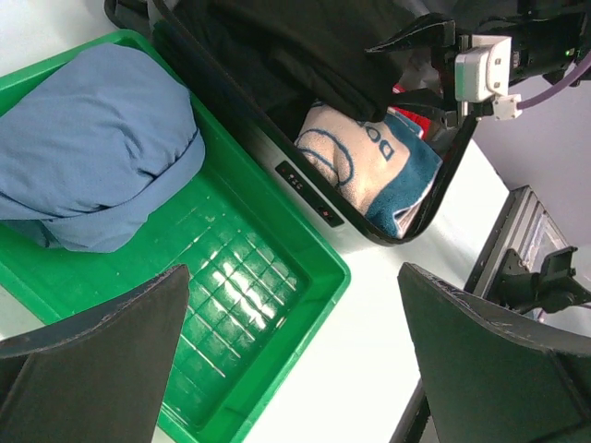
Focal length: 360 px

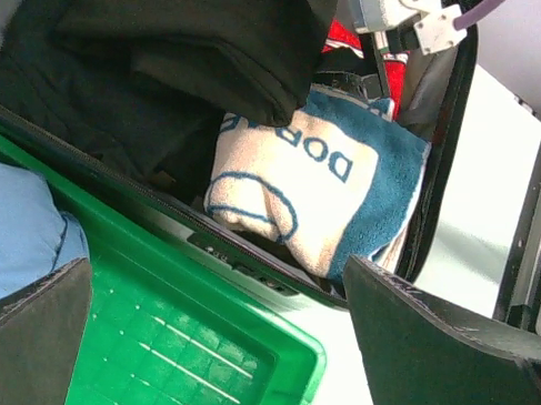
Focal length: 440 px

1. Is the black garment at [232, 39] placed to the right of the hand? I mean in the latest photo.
Yes
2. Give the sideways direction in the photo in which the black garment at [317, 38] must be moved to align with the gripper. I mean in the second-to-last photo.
left
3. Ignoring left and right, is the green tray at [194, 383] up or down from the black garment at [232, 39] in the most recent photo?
down
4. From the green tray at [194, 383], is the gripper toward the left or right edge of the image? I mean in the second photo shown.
right
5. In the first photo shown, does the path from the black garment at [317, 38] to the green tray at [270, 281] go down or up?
down
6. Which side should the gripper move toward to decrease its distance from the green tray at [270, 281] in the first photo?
left
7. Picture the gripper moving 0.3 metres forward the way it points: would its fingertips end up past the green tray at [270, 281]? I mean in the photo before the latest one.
Yes
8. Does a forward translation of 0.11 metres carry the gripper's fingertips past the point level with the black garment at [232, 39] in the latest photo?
No
